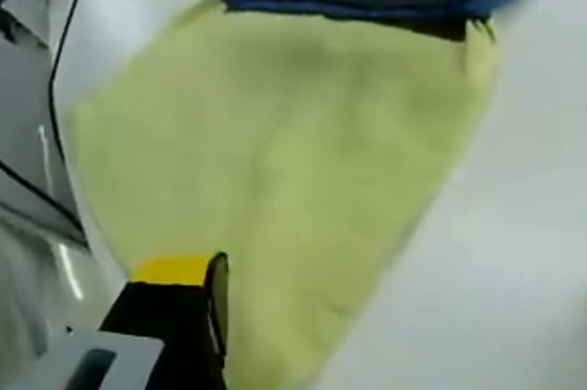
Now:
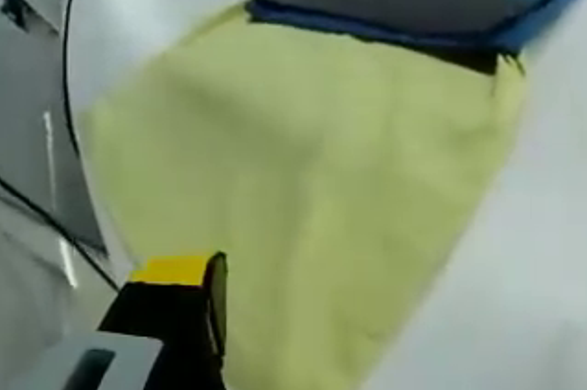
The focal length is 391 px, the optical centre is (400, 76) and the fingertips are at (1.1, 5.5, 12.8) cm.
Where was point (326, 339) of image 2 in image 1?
[291, 316]
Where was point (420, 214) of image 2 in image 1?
[388, 184]
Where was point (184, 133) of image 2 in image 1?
[161, 124]
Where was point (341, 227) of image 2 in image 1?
[308, 202]
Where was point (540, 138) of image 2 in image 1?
[512, 102]
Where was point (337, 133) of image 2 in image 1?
[307, 111]
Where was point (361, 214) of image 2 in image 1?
[328, 188]
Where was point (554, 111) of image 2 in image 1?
[527, 74]
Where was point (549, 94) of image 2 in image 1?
[521, 61]
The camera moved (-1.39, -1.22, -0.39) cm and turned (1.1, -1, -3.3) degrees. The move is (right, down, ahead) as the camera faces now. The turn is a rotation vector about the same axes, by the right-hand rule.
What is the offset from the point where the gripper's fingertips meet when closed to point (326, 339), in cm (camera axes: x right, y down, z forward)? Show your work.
Match in image 1: (291, 316)
Lens distortion: too large to triangulate
Depth ≈ 12.3 cm
Right of the camera ≈ -2.8 cm
Down from the camera ≈ 10.1 cm
From the fingertips = (right, down, depth) − fingertips = (-2.8, 10.1, 12.3) − (1.1, 5.5, 12.8) = (-3.9, 4.6, -0.5) cm
If I closed now, would that point be between the fingertips? no
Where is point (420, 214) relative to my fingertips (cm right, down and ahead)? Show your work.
Match in image 1: (388, 184)
Lens distortion: small
Without the rotation = (388, 184) rotated by (-1.1, 1, 3.3) degrees = (388, 191)
Parallax in x = 388 − 420 = -32 px
Pixels from centre = 388 − 400 = -12 px
Depth = (focal length × move right − pixels from centre × move ahead) ÷ parallax = (391 × (-1.39) − (-12) × (-0.39)) ÷ (-32) = (-543.49 − 4.68) ÷ (-32) = -548.17 ÷ (-32) = 17.1 cm
Right of the camera ≈ 0.9 cm
Down from the camera ≈ 6.3 cm
From the fingertips = (right, down, depth) − fingertips = (0.9, 6.3, 17.1) − (1.1, 5.5, 12.8) = (-0.2, 0.8, 4.3) cm
If I closed now, would that point be between the fingertips? no
